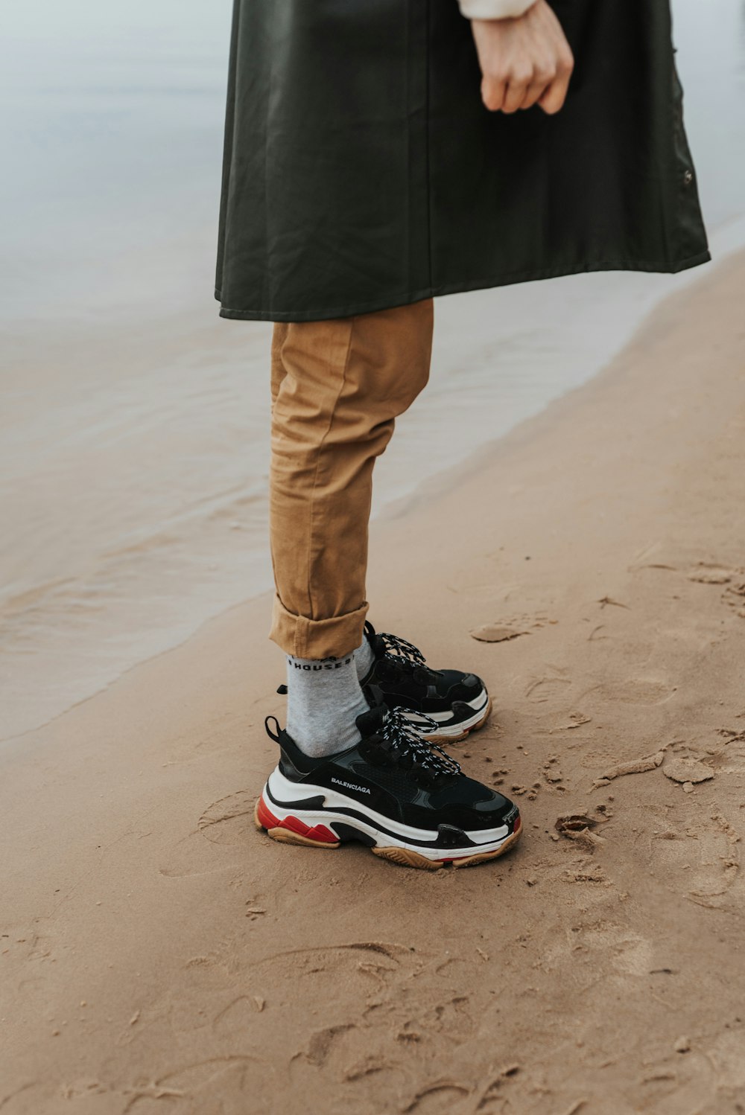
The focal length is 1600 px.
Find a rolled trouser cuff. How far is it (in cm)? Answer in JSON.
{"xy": [316, 633], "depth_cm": 187.1}
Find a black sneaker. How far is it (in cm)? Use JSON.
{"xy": [386, 799], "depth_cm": 192.9}
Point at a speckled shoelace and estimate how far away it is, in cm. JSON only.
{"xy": [415, 743], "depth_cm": 197.6}
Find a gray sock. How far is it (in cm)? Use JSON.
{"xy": [323, 703], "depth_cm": 194.3}
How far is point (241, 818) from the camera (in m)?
2.04
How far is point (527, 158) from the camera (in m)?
1.81
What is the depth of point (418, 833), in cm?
191.5
